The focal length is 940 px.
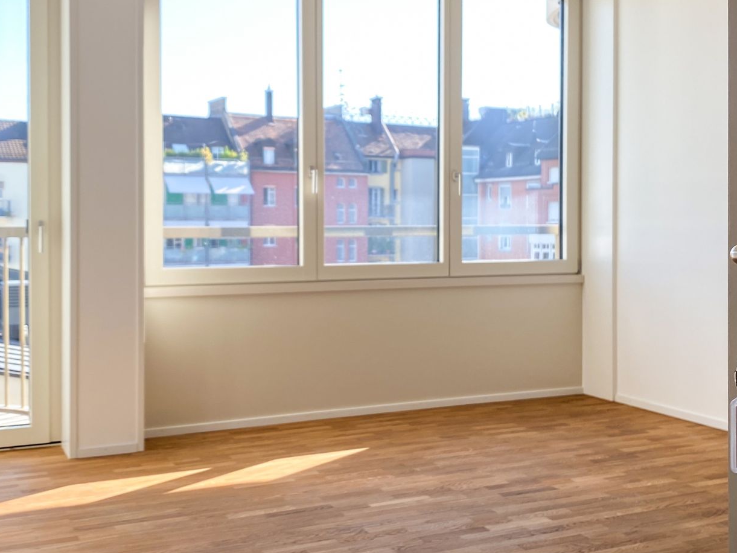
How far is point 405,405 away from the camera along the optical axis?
5223 millimetres

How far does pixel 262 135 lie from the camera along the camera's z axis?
16.0 feet

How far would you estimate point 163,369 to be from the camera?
466 centimetres

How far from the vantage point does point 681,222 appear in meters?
4.91

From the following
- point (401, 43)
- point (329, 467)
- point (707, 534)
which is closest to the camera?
point (707, 534)

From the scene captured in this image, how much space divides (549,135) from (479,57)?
65cm

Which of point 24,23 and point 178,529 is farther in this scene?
point 24,23

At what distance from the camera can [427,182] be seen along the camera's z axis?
5.35m

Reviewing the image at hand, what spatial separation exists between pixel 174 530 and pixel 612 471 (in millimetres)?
1825

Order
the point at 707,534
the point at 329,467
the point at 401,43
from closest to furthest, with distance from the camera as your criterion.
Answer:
the point at 707,534
the point at 329,467
the point at 401,43

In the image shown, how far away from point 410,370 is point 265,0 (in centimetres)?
212

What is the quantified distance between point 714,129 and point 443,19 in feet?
5.30

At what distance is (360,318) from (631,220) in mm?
1636

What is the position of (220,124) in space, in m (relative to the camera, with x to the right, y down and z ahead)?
(-0.74, -0.77, 4.77)

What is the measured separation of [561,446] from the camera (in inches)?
172

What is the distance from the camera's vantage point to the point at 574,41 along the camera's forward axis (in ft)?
18.4

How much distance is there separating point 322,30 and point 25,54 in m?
1.51

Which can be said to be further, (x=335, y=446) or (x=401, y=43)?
(x=401, y=43)

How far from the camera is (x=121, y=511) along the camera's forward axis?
3411 millimetres

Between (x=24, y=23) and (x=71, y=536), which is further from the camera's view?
(x=24, y=23)

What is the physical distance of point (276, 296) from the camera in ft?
16.1

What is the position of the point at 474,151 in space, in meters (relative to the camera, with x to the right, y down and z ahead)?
(0.61, -0.72, 5.45)

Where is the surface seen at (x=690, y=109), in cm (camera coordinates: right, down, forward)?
(165, -85, 480)
